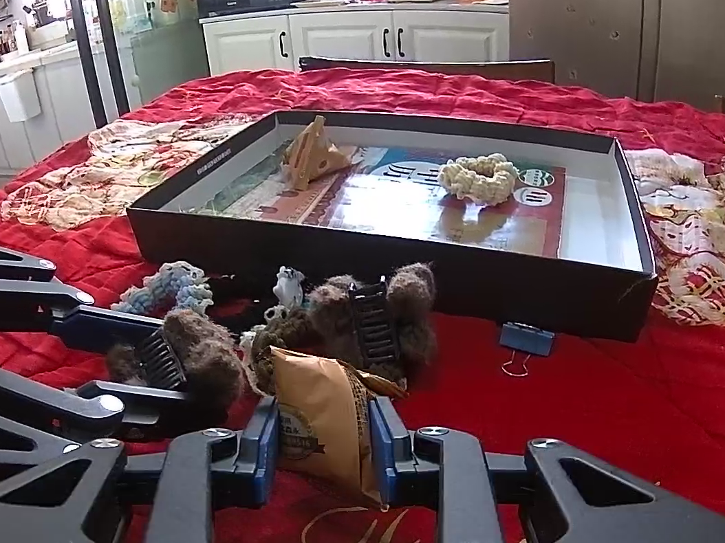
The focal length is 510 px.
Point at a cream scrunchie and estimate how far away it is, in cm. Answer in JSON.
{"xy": [476, 185], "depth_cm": 33.3}
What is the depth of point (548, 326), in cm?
24.2
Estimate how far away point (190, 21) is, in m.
2.135
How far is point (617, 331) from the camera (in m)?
0.227
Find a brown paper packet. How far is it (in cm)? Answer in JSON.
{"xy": [320, 393], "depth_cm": 13.7}
